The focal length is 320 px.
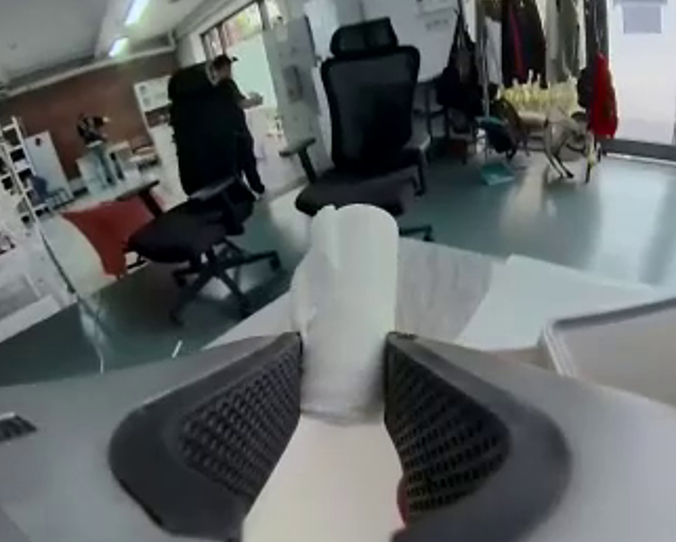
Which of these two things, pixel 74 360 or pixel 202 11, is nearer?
pixel 74 360

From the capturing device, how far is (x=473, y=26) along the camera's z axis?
6.248 feet

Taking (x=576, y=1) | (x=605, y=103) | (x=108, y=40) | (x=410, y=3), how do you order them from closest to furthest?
(x=576, y=1)
(x=605, y=103)
(x=410, y=3)
(x=108, y=40)

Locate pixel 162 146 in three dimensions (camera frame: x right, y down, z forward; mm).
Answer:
(-3267, -2122, 5084)

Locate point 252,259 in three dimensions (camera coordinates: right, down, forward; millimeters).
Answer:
(-458, -52, 1712)

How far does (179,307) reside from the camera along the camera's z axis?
5.169 feet

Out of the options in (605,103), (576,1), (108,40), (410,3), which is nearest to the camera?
(576,1)

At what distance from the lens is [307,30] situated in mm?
2508

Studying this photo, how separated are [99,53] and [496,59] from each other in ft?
19.922

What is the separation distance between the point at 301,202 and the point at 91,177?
207.98 inches

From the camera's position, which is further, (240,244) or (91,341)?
(240,244)

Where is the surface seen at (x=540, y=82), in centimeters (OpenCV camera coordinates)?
(162.2, -137.9, 191.3)

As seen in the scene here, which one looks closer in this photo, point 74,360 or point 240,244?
point 74,360

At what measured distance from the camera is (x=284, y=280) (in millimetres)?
1738

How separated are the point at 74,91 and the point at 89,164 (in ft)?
4.331

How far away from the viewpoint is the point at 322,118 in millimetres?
3103

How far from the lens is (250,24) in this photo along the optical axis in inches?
147.29

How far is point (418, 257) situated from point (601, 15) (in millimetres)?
2694

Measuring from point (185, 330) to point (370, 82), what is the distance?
1.517 meters

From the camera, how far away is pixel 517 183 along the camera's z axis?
204.8 cm

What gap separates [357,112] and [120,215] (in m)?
1.633

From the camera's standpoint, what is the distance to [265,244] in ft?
6.894

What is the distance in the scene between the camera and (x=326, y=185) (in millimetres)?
1392
